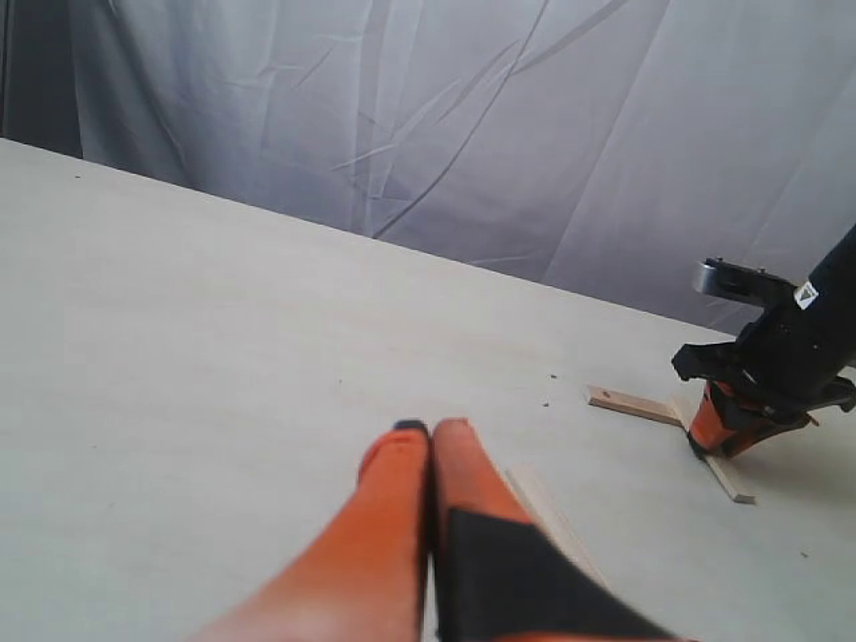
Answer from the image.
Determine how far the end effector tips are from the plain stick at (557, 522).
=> 0.327m
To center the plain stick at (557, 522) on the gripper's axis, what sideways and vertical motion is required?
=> right by 0.081m, then down by 0.210m
